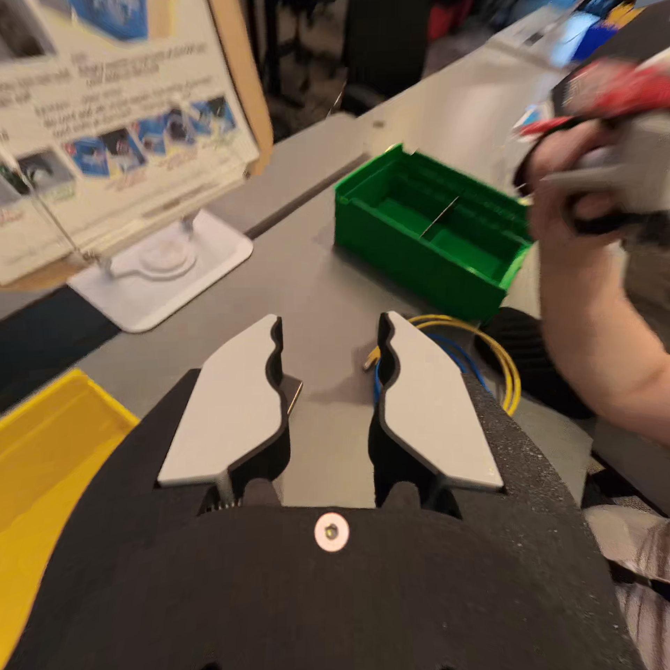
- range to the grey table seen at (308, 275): 45.4 cm
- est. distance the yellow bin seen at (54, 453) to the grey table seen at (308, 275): 35.4 cm
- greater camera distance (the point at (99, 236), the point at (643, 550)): The point at (643, 550)
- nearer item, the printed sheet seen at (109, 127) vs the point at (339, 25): The printed sheet seen at (109, 127)
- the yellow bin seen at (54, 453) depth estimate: 25.6 cm
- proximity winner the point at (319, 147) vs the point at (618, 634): The point at (618, 634)
